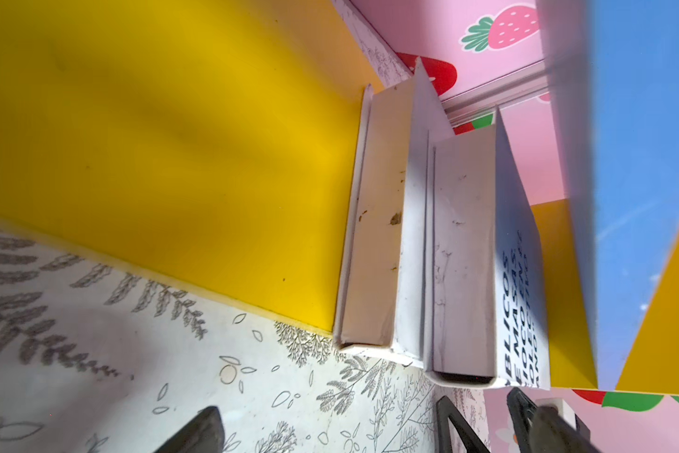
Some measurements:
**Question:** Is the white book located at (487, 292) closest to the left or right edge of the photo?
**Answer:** right

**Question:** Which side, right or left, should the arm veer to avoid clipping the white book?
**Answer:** left

